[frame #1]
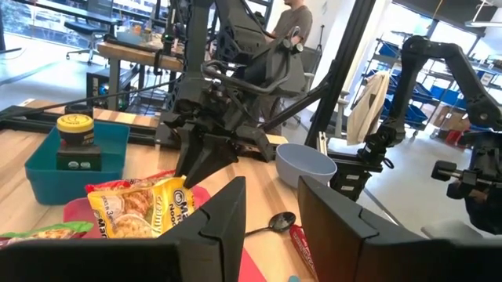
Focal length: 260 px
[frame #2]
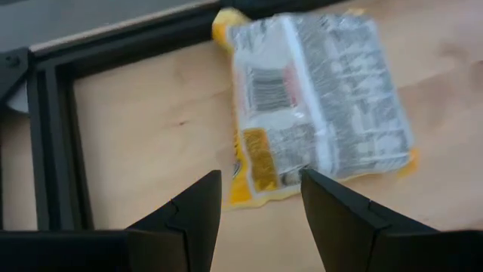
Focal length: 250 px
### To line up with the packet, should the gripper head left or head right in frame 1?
Left.

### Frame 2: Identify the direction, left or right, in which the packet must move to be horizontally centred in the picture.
Left.

